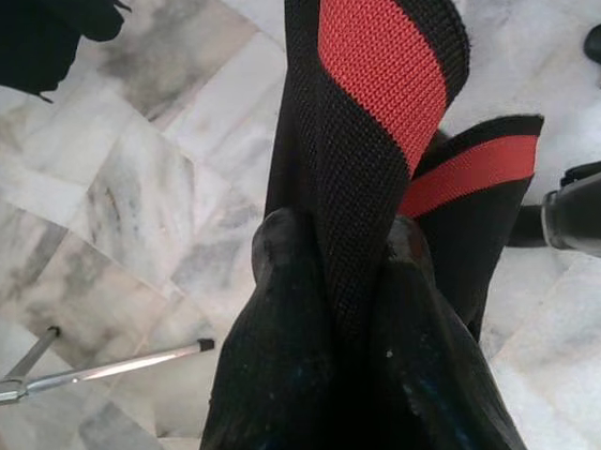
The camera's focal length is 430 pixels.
What's the depth to the point at 564,297 in centimetres? No need to be exact. Answer in a sentence.
The camera sees the point at 564,297 at a depth of 67 cm.
What's the depth to the point at 534,2 in centimetres? No need to be exact. Answer in a sentence.
The camera sees the point at 534,2 at a depth of 67 cm.
What's the depth to the point at 59,418 in centimetres? No need to be exact. Answer in a sentence.
The camera sees the point at 59,418 at a depth of 104 cm.
What's the depth to the point at 381,175 in centimetres? No need to be exact. Answer in a sentence.
The camera sees the point at 381,175 at a depth of 6 cm.
